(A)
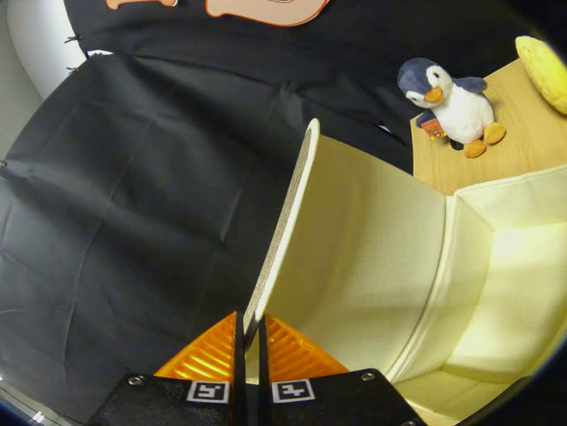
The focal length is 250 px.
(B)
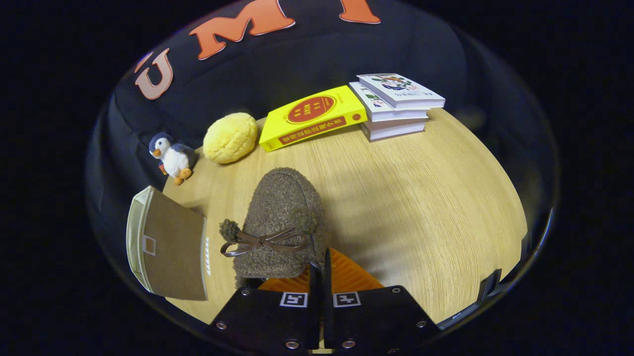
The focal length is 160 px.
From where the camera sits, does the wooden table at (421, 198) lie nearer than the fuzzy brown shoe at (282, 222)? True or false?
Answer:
false
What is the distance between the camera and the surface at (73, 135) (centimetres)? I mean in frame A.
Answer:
63.5 cm
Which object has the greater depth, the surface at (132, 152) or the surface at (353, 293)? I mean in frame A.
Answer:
the surface at (132, 152)
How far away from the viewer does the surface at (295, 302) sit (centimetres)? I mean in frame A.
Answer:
15.1 cm
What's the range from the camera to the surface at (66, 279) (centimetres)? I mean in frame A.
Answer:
50.8 cm
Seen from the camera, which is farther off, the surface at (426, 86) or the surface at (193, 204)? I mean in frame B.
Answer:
the surface at (426, 86)
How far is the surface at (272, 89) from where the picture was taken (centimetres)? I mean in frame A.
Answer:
75.3 cm
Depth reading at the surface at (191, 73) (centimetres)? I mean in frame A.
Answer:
72.2 cm
